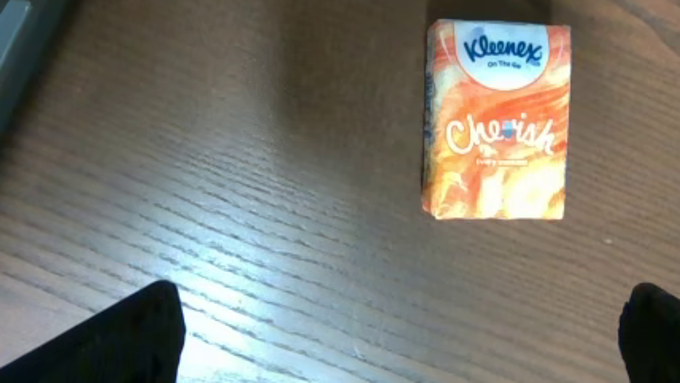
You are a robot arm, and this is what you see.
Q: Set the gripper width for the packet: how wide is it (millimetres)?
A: 54 millimeters
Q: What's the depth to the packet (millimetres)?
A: 190 millimeters
